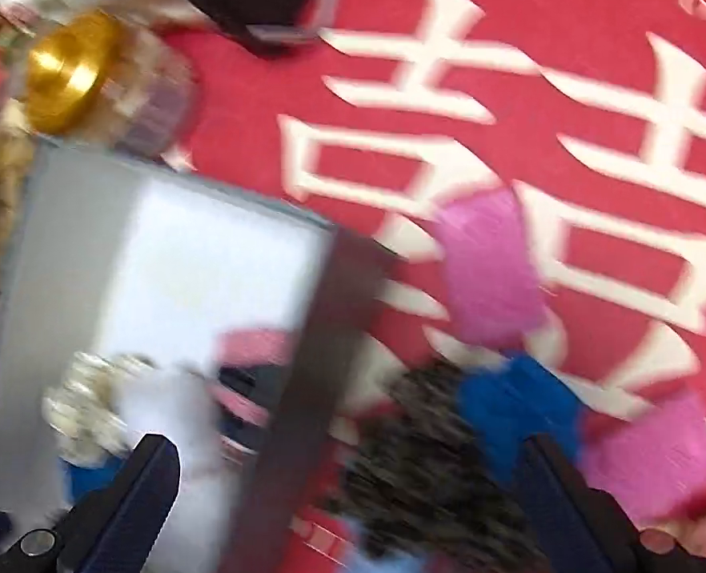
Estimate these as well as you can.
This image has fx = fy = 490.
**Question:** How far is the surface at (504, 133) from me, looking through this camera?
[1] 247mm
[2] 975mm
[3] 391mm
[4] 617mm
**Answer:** [1] 247mm

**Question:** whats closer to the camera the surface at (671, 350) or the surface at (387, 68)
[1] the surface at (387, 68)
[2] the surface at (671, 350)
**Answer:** [2] the surface at (671, 350)

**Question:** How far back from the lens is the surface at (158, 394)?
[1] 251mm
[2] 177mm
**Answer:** [1] 251mm

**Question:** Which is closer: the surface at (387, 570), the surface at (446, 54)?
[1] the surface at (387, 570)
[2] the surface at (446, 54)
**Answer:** [1] the surface at (387, 570)

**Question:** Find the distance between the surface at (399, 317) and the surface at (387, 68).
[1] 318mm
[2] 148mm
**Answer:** [2] 148mm

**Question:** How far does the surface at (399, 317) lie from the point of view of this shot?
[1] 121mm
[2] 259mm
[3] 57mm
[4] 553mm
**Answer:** [2] 259mm

